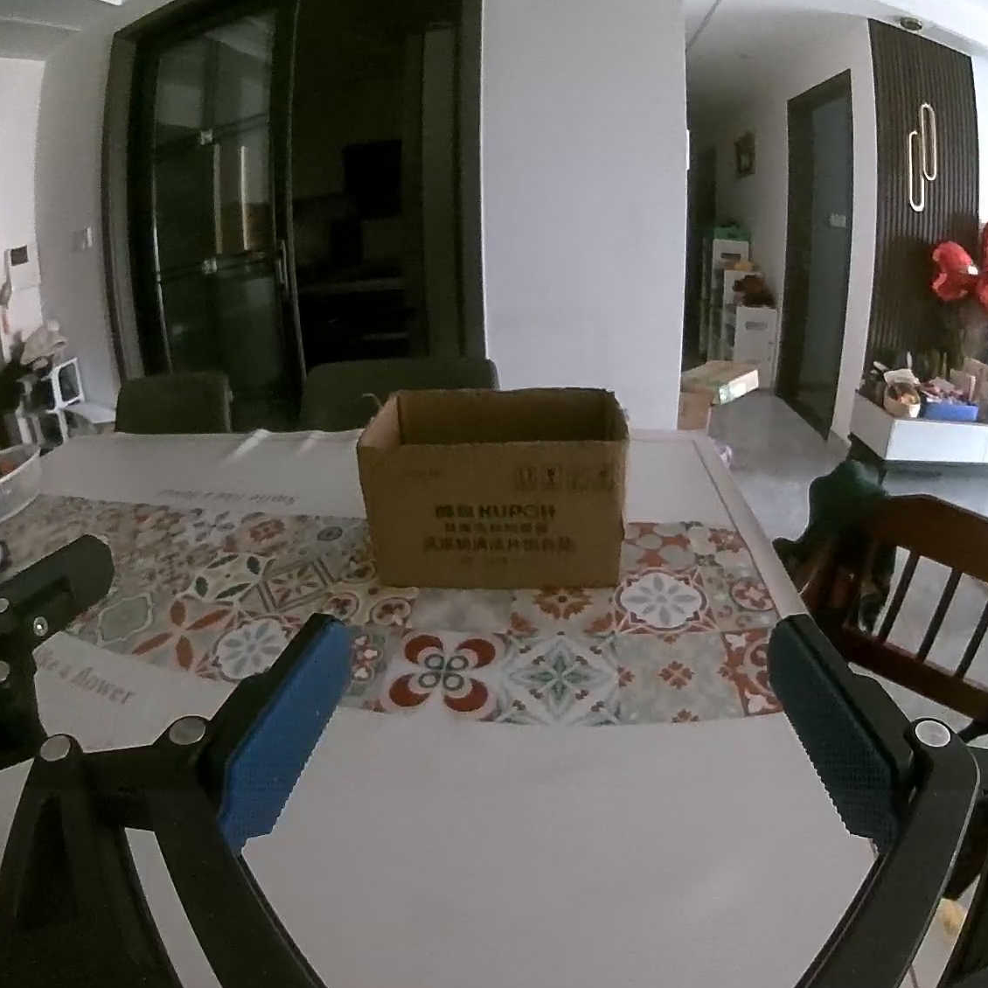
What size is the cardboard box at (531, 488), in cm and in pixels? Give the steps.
Physical size ≈ 22.8 cm
Edges: (362, 492), (625, 487)
Apparent size = √((625 − 362)² + (492 − 487)²) = 263 px
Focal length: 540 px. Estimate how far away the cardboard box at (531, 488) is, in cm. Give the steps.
Depth = focal length × physical size / apparent size = 540 × 22.8 / 263 = 46.8 cm
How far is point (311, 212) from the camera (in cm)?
156.3
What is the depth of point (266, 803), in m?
0.067
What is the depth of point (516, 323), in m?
1.573
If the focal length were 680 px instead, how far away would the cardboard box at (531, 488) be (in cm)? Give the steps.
Depth = focal length × physical size / apparent size = 680 × 22.8 / 263 = 59.0 cm
